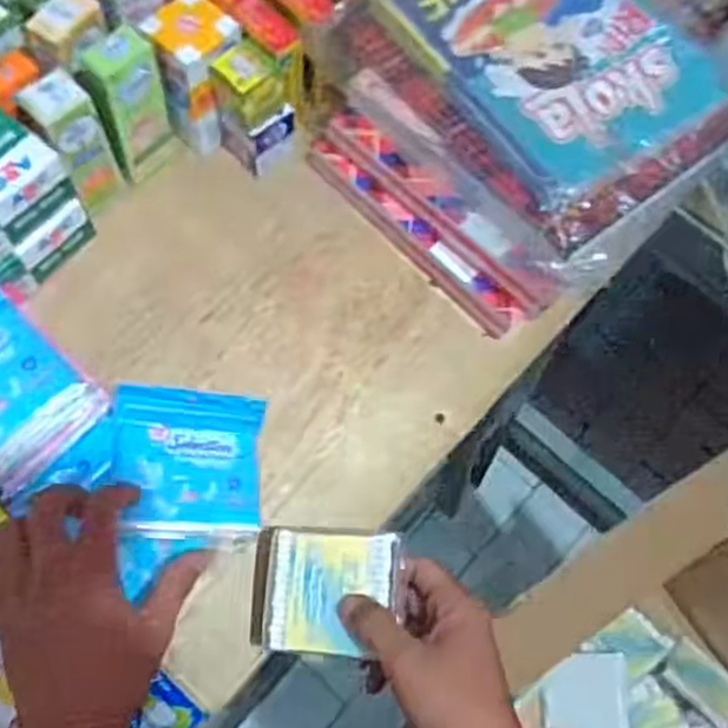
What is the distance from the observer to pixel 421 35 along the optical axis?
606 millimetres

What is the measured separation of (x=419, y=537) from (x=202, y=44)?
0.87 metres

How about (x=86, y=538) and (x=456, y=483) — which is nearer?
(x=86, y=538)

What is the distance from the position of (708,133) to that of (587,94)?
8.5 centimetres

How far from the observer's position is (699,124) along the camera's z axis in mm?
588

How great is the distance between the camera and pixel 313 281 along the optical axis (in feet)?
2.18

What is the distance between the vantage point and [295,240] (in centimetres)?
67.4

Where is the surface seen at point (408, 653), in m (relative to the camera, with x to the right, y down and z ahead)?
(0.025, 0.159, 0.487)

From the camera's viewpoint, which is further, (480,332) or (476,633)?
(480,332)

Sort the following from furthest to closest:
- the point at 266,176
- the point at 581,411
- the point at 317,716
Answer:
the point at 581,411, the point at 317,716, the point at 266,176

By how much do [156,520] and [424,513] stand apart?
813 millimetres

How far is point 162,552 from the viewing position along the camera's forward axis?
55.3 centimetres

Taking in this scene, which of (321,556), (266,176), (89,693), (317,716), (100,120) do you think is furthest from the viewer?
(317,716)

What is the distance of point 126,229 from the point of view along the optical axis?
26.35 inches

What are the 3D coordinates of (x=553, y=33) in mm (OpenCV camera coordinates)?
(133, -232, 617)

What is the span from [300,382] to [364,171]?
0.17 meters

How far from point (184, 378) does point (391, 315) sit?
15.9 cm

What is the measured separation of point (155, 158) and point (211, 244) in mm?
84

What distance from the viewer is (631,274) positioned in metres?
1.37

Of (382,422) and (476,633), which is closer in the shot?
(476,633)

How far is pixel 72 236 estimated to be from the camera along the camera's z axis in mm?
643

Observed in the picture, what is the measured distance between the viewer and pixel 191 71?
0.63 m

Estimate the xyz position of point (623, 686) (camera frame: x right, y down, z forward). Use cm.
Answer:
(24.5, 30.4, 83.8)
